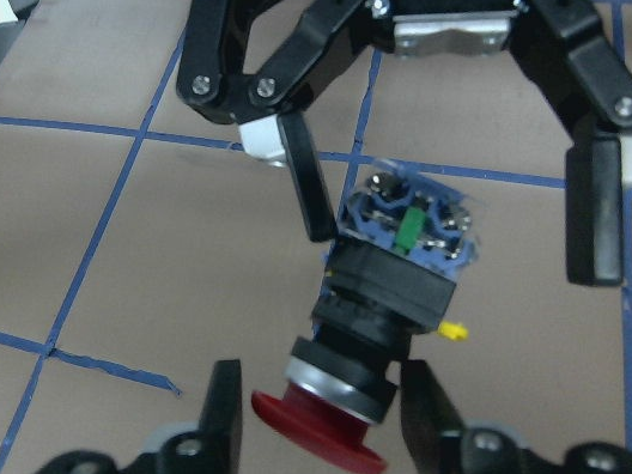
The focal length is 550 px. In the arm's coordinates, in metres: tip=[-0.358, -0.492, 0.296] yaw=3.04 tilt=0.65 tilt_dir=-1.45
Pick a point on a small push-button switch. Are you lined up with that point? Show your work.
Small push-button switch: at (386, 291)
Going straight down, the gripper lands at: (317, 390)
Offset right in the picture ≈ 0.021 m
Offset up in the picture ≈ 0.020 m
Picture right, in the arm's axes = (cos(yaw), sin(yaw)) = (cos(3.04), sin(3.04)) = (-0.995, 0.101)
Picture up, in the arm's axes = (-sin(yaw), cos(yaw)) = (-0.101, -0.995)
Move = offset right × picture right + offset up × picture up = 0.021 × (-0.995, 0.101) + 0.020 × (-0.101, -0.995) = (-0.023, -0.018) m
Target = tip + move = (-0.358, -0.492) + (-0.023, -0.018) = (-0.381, -0.510) m
Length of the move = √((-0.023)² + (-0.018)²) = 0.029 m
Lined up (within 0.02 m)? 0.029 ≥ 0.02, so no
